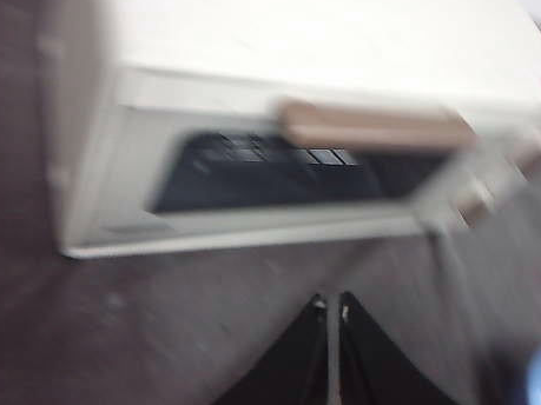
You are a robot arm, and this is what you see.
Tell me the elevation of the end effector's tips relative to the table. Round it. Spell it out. eleven inches
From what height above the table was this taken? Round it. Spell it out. fifteen inches
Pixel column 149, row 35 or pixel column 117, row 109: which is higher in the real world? pixel column 149, row 35
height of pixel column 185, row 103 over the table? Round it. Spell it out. seven inches
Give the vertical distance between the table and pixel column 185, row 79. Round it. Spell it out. eight inches
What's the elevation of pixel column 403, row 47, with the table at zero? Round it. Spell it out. eight inches
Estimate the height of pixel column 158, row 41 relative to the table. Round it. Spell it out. eight inches
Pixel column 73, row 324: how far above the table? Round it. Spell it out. zero inches
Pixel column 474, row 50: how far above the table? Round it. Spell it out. eight inches
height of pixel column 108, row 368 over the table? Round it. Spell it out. zero inches
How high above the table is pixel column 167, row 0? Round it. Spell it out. eight inches
